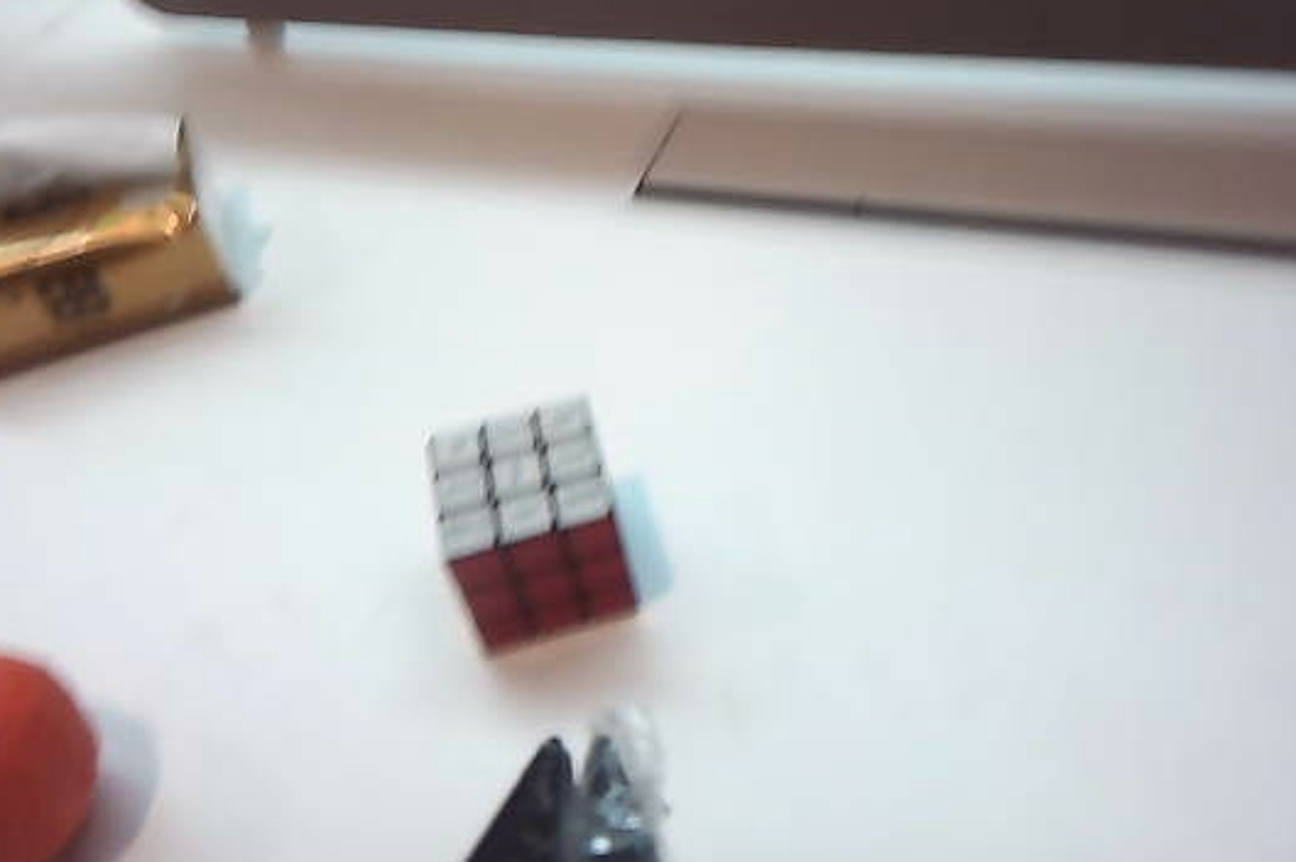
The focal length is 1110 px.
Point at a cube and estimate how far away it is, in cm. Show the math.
Position in the image: (523, 493)
Opposite edges: (498, 416), (557, 631)
Apparent size = √((557 - 498)² + (631 - 416)²) = 223 px
Real size ≈ 7.7 cm
Depth = focal length × real size / apparent size = 1110 × 7.7 / 223 = 38.3 cm
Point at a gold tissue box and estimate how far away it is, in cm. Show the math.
Position in the image: (62, 243)
Opposite edges: (19, 140), (85, 345)
Apparent size = √((85 - 19)² + (345 - 140)²) = 215 px
Real size ≈ 9.8 cm
Depth = focal length × real size / apparent size = 1110 × 9.8 / 215 = 50.6 cm
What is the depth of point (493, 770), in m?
0.355
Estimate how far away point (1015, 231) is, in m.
0.531
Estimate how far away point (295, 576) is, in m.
0.423
